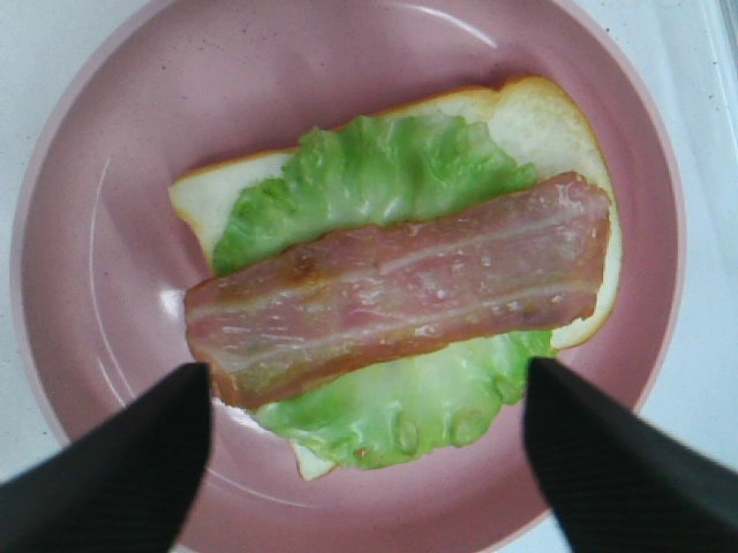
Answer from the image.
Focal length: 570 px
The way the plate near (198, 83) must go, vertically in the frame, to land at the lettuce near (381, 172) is down.
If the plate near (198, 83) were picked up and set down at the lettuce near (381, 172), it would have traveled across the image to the right.
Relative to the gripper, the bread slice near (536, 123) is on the right.
